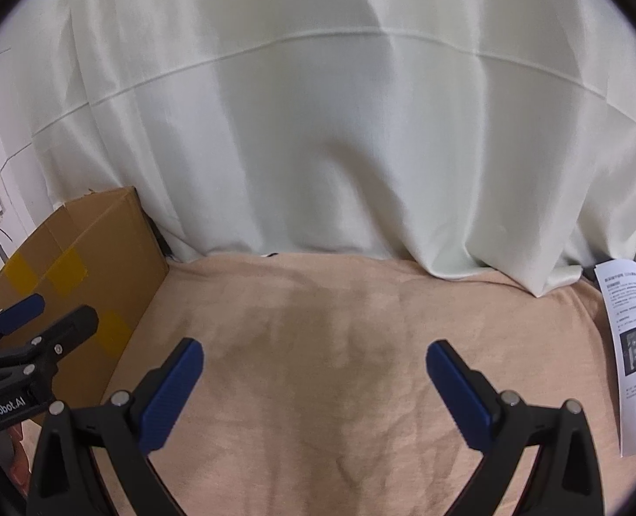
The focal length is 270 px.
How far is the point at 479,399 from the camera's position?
6.5 cm

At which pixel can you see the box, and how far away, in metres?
[91, 272], 0.228 metres

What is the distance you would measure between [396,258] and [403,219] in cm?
9.9

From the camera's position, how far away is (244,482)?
0.166 meters

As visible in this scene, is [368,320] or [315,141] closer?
[315,141]

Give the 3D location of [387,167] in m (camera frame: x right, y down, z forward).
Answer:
(0.062, -0.080, 0.222)

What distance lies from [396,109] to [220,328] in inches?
11.81

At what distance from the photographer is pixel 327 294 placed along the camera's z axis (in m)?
0.336

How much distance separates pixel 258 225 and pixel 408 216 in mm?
198

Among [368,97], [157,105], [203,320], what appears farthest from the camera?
[203,320]

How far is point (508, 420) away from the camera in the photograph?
0.052 metres

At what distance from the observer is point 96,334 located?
231 millimetres

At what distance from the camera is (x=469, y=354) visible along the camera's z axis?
0.242 meters

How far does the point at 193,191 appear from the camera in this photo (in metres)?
0.313

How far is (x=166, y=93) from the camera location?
0.743 ft

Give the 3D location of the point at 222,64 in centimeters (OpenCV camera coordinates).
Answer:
(-9.9, -20.6, 21.6)

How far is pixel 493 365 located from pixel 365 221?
22.5 cm

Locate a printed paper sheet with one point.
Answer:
[633,351]

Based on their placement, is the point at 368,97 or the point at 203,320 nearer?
the point at 368,97
